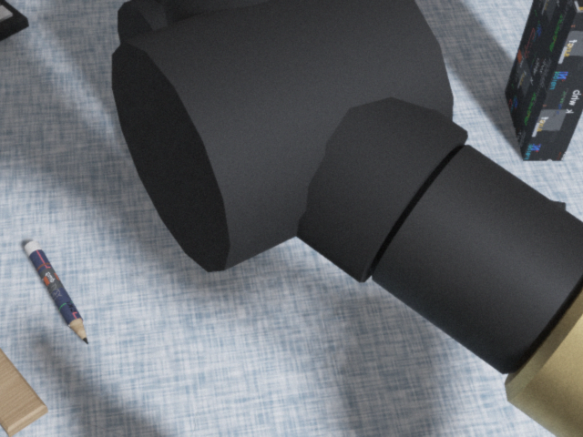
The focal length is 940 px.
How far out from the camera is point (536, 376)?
342 mm

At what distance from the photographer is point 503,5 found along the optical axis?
97.2 centimetres

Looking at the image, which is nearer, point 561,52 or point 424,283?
point 424,283

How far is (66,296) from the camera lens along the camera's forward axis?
2.316 feet

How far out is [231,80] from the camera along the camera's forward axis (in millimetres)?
345

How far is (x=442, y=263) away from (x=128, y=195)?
0.47m

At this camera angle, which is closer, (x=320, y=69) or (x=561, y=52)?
(x=320, y=69)

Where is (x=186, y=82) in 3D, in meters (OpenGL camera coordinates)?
(-0.038, 0.049, -0.340)

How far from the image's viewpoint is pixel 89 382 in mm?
674

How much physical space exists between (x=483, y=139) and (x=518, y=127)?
0.111 ft

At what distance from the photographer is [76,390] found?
0.67 meters

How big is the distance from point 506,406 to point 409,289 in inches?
13.72

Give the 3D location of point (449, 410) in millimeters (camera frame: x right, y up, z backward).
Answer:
(114, -138, -674)

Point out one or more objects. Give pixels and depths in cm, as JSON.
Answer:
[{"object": "marker", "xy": [56, 289], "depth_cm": 70.8}, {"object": "box", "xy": [557, 72], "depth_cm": 75.0}]

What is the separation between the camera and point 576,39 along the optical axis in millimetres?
724

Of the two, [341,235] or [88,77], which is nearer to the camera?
[341,235]

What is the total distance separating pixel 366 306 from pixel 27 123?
0.34m

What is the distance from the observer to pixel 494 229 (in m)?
0.35
